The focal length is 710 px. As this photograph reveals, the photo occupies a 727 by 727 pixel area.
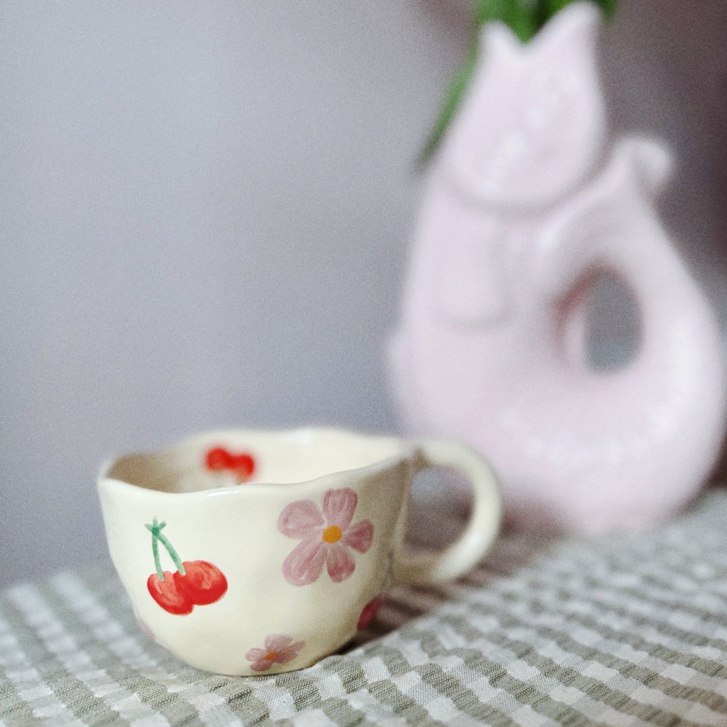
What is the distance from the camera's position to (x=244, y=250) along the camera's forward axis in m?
0.54

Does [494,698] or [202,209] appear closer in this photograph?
[494,698]

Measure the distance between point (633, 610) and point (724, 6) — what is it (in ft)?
2.59

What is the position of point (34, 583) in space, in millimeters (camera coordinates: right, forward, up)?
(-192, 416, -129)

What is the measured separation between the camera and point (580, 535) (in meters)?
0.48

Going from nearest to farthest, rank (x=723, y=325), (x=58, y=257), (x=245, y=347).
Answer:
(x=58, y=257)
(x=245, y=347)
(x=723, y=325)

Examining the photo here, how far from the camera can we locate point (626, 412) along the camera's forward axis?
48cm

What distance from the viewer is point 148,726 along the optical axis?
27 centimetres

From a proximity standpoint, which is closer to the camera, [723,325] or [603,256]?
[603,256]

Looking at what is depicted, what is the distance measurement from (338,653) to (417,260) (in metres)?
0.29

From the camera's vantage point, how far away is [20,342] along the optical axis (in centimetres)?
45

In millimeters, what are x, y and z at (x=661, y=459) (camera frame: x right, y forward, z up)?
(194, 463, -62)

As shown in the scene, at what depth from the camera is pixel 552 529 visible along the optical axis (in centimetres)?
49

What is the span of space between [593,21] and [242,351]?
13.3 inches

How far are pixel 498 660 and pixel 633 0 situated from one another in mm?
764

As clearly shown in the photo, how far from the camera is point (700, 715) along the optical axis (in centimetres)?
26

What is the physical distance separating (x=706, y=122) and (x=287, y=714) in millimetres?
841

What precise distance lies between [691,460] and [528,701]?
0.82 feet

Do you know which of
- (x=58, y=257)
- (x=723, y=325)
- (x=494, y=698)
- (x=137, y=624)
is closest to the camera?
(x=494, y=698)

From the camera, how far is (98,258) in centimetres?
48

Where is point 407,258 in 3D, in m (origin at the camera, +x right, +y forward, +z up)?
(0.04, 0.66, 0.10)

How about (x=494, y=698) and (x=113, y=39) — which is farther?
(x=113, y=39)

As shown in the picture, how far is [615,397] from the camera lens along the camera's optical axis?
483 millimetres
